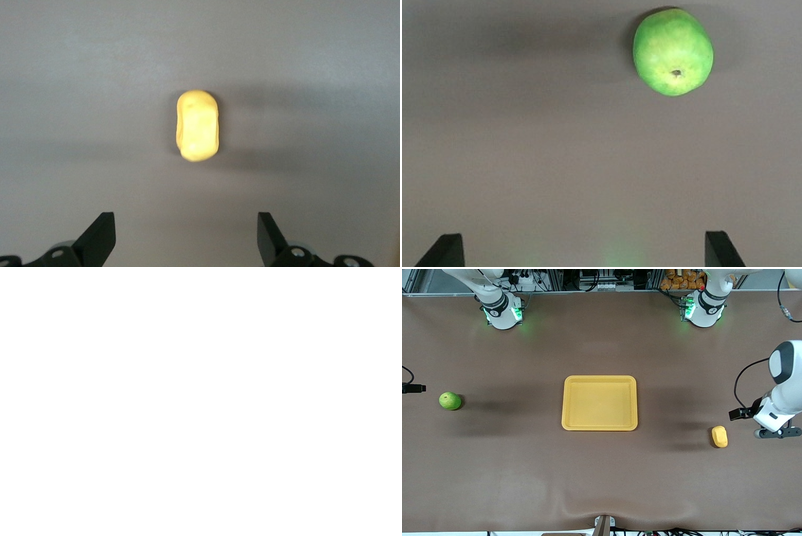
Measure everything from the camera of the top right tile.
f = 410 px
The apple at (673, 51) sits 23.8 cm from the gripper's fingertips.
